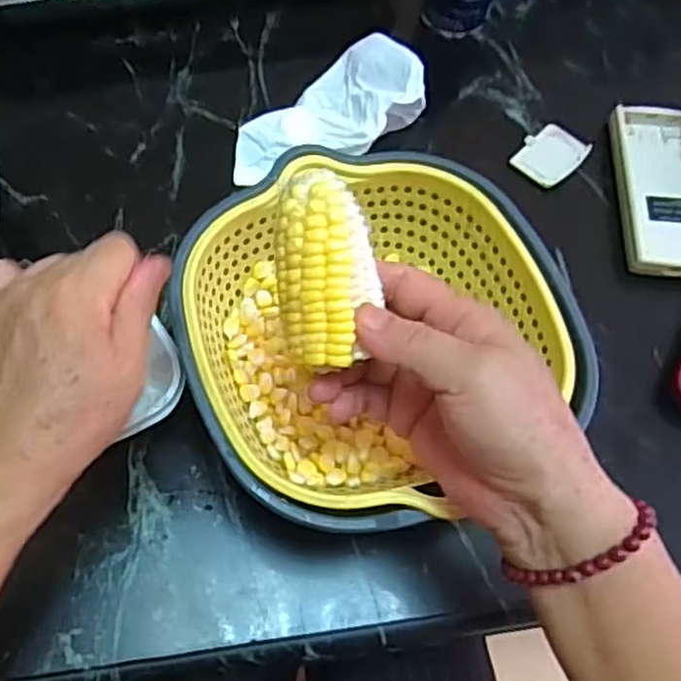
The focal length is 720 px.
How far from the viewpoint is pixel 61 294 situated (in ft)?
0.88

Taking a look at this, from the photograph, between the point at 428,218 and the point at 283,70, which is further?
the point at 283,70

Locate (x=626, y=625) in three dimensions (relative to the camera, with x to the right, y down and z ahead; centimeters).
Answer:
(10.9, 11.1, 29.1)

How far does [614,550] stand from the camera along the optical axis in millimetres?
288

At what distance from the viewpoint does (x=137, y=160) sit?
501mm

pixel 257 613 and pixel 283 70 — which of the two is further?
pixel 283 70

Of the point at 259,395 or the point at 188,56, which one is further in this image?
the point at 188,56

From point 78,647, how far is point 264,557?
0.362 ft

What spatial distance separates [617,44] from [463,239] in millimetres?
285

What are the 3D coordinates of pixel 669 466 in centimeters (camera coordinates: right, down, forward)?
(19.2, 7.6, 45.6)

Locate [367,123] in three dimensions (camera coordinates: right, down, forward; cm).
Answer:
(1.5, -14.4, 49.9)

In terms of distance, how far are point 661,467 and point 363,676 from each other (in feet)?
0.74

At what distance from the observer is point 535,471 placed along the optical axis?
0.28 meters

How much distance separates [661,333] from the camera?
19.62 inches

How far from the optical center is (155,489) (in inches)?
15.84

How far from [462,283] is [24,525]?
0.29 m

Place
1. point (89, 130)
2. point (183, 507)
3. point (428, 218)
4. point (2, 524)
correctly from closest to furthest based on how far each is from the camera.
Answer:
1. point (2, 524)
2. point (183, 507)
3. point (428, 218)
4. point (89, 130)

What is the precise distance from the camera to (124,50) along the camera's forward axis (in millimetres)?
544

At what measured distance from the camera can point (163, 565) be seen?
385mm

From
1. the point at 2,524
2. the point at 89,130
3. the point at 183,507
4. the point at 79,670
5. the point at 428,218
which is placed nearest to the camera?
the point at 2,524

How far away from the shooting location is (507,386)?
280 millimetres

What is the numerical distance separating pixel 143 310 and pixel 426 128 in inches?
12.38
